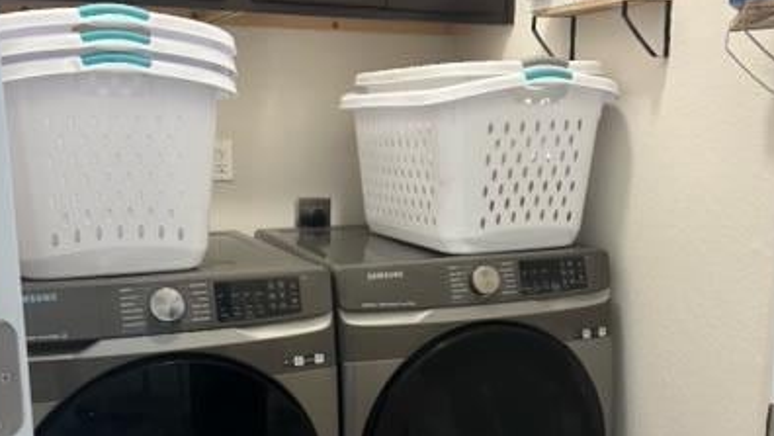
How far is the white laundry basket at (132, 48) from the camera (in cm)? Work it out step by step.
Endpoints: (0, 48), (234, 60)
Real size ~ 39.0 cm
Size in pixels = sqrt((234 - 0)**2 + (60 - 48)**2) = 234 px
Focal length ~ 830 px
Depth = focal length * real size / size in pixels = 830 * 39.0 / 234 = 138.3 cm
